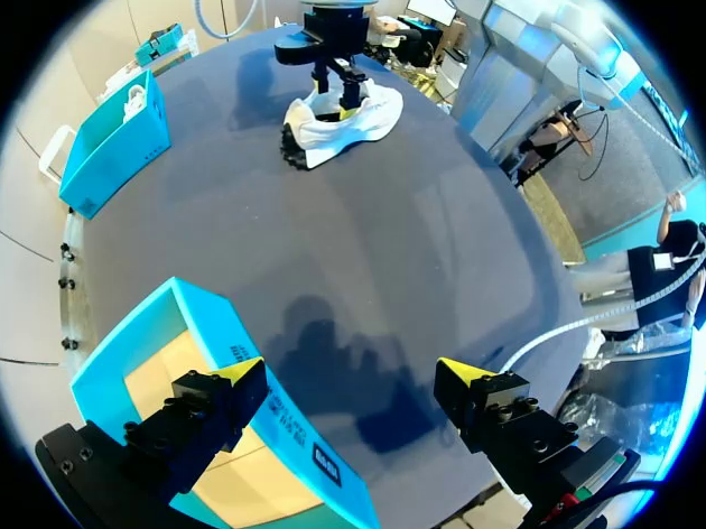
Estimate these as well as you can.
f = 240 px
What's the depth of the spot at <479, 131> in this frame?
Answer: 28.1 in
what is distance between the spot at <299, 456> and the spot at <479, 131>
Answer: 40.8 in
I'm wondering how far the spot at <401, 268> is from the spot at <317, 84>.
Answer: 13.7 in
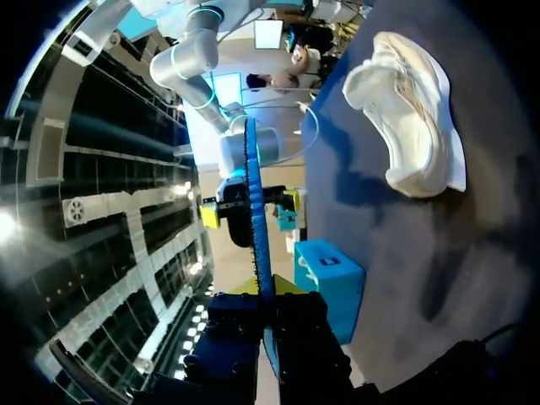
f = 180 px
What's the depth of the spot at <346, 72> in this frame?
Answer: 14.9 in
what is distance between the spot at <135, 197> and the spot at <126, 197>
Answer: 13.2 in
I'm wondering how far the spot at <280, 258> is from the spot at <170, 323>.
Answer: 204.4 in
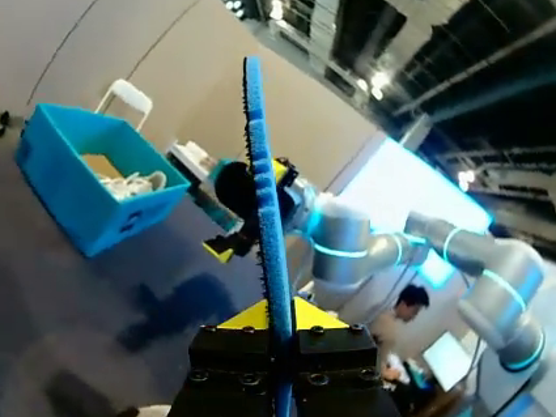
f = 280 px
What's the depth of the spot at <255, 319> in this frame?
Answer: 3.9 in
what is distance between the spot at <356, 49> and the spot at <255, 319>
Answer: 279.9 in
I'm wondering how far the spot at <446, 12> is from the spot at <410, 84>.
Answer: 102.8 in
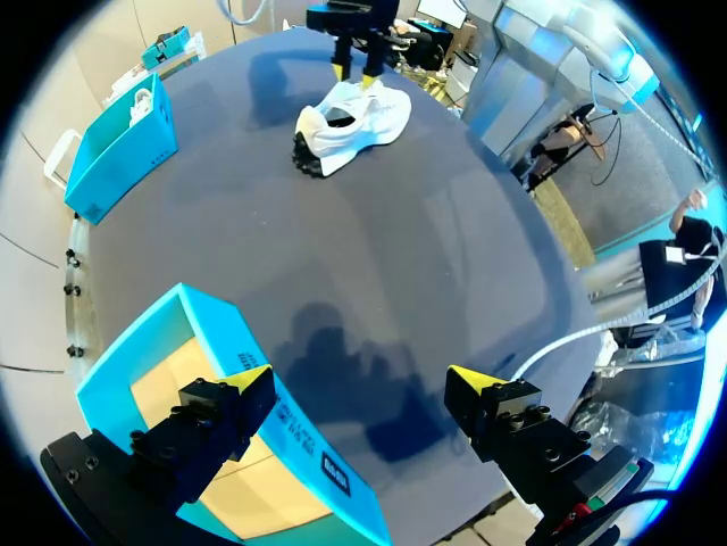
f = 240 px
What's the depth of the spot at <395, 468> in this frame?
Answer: 11.1 in
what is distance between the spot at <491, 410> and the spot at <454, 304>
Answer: 12.2 in
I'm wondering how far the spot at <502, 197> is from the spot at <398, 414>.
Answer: 18.4 in
